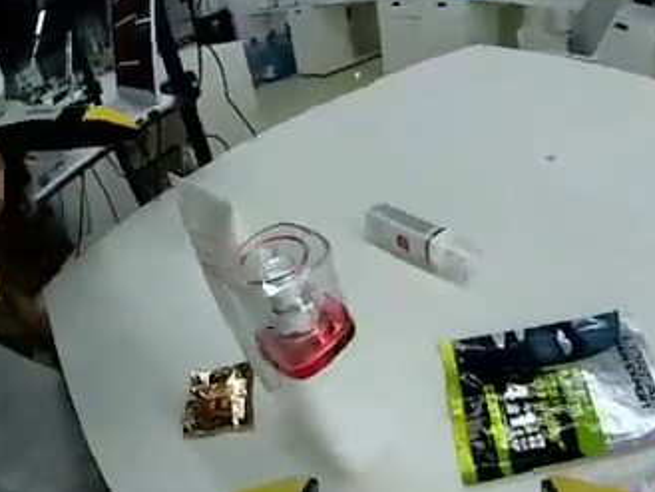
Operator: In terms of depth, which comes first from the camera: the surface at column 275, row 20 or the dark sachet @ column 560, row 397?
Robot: dark sachet @ column 560, row 397
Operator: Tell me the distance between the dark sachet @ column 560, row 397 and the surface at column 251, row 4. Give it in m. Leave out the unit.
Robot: 4.63
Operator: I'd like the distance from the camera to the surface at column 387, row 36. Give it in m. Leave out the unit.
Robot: 2.82
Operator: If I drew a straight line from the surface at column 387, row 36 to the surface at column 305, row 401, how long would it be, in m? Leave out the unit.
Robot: 3.13
